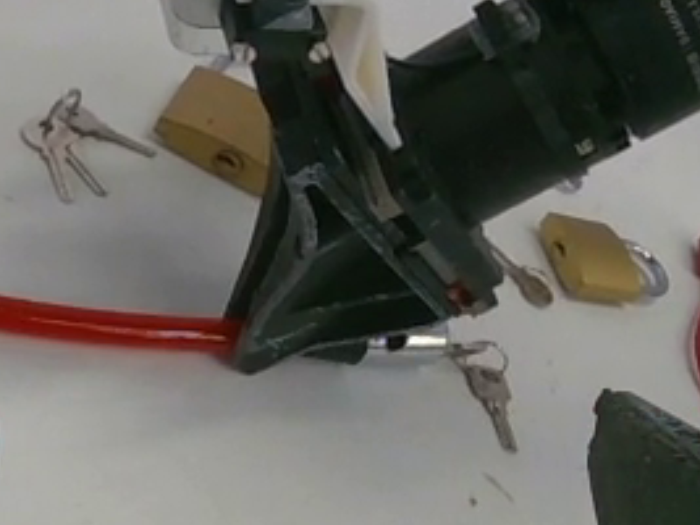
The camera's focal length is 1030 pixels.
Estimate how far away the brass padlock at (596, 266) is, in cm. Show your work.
Real span: about 4.8 cm
Edge pixels: (572, 218), (614, 302)
Span in pixels = sqrt((614 - 572)^2 + (302 - 218)^2) = 94 px
Distance = focal length * real span / span in pixels = 1030 * 4.8 / 94 = 52.6 cm
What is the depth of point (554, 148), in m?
0.293
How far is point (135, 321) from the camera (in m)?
0.363
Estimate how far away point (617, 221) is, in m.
0.571
